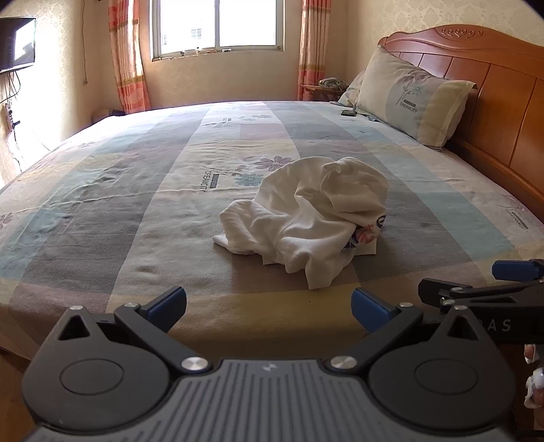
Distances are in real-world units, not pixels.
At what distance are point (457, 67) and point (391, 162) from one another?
0.767 meters

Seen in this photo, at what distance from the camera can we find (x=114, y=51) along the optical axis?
1766 millimetres

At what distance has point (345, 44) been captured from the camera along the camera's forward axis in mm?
2080

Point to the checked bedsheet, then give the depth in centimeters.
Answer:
(135, 211), 44.6 centimeters

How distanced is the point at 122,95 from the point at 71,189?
7.362 feet

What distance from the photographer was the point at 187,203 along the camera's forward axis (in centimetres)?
47.2

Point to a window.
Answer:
(217, 24)

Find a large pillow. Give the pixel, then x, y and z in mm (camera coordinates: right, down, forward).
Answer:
(411, 95), at (607, -571, 844)

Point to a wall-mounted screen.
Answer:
[17,42]

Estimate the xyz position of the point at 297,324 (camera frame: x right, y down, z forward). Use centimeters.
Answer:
(3.3, 11.0, 27.8)

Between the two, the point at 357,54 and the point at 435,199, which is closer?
the point at 435,199

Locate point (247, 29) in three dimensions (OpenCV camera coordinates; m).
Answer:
(-0.237, -2.117, 2.053)

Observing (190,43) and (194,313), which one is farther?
(190,43)

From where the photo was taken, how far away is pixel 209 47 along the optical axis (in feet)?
6.985

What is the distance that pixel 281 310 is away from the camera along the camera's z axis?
291 mm

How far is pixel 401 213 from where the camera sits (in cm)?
45.4

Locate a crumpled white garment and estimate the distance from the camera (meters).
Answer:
(306,217), 0.324 meters

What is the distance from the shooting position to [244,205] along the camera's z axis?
0.358 meters

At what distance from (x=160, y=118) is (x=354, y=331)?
1.353 metres

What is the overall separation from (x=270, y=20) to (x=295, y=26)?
0.276 meters

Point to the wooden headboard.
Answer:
(503,112)

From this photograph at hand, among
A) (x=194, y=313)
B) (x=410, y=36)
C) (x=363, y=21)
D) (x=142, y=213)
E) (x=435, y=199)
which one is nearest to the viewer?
(x=194, y=313)

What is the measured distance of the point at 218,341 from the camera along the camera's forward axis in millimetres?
263
